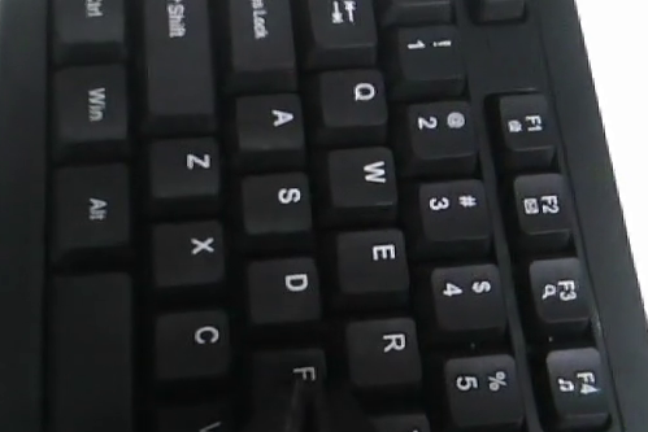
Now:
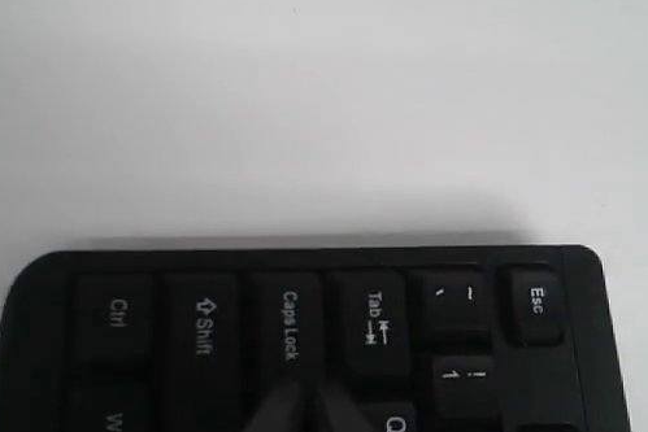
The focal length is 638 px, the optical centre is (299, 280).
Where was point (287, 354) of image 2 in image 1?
[257, 33]
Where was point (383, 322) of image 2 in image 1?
[349, 2]
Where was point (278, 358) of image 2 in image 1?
[248, 38]
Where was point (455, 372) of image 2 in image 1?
[420, 43]
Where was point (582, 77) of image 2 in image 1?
out of view
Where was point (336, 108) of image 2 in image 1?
out of view
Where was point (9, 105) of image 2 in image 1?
out of view
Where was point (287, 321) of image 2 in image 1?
[255, 4]
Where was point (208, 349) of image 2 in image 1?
[181, 32]
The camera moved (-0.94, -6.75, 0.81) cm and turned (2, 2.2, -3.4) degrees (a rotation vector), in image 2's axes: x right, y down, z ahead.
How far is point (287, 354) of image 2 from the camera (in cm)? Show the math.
In image 1: (257, 33)
Lens distortion: small
With the camera's turn undone = (257, 33) rotated by (-2, -2.2, 3.4) degrees = (247, 55)
Parallax in y = 55 - 354 = -299 px
Pixels from centre = 55 - 280 = -225 px
Depth = (focal length * move down - pixels from centre * move ahead) / parallax = (638 * (-6.75) - (-225) * 0.81) / (-299) = (-4306.5 - (-182.25)) / (-299) = -4124.25 / (-299) = 13.8 cm
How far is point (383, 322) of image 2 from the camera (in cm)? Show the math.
In image 1: (349, 2)
Lens distortion: small
With the camera's turn undone = (349, 2) rotated by (-2, -2.2, 3.4) degrees = (339, 31)
Parallax in y = 31 - 322 = -291 px
Pixels from centre = 31 - 280 = -249 px
Depth = (focal length * move down - pixels from centre * move ahead) / parallax = (638 * (-6.75) - (-249) * 0.81) / (-291) = (-4306.5 - (-201.69)) / (-291) = -4104.81 / (-291) = 14.1 cm
